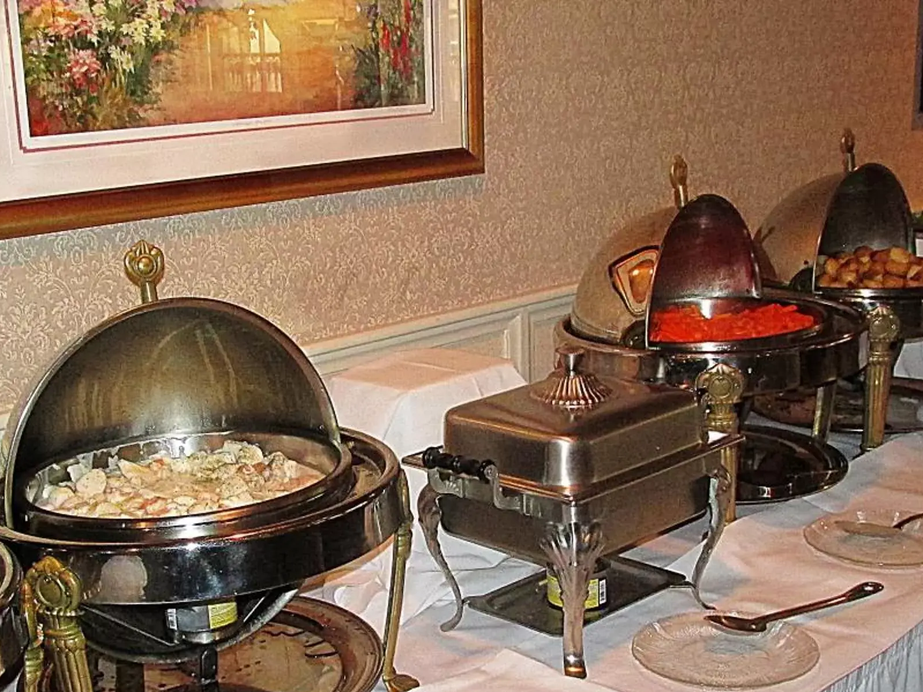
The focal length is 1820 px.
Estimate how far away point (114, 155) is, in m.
2.130
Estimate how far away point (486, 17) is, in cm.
258.0
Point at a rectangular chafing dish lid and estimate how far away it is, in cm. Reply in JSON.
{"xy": [576, 432], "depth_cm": 190.8}
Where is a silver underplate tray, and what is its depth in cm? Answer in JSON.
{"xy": [250, 688], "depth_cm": 191.5}
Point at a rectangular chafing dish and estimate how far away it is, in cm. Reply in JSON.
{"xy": [579, 487], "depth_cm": 190.5}
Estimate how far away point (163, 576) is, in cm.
166.7
